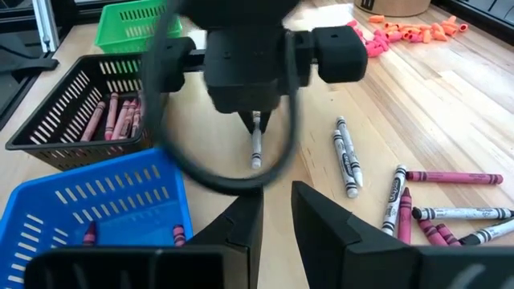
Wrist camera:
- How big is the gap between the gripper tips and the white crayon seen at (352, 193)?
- ~14.2 centimetres
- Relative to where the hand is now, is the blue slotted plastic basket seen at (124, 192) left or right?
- Left
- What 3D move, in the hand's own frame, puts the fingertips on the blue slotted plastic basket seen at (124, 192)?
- Left: 11.6 centimetres, down: 5.2 centimetres, forward: 8.6 centimetres
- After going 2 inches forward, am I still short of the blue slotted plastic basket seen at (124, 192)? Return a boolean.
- True
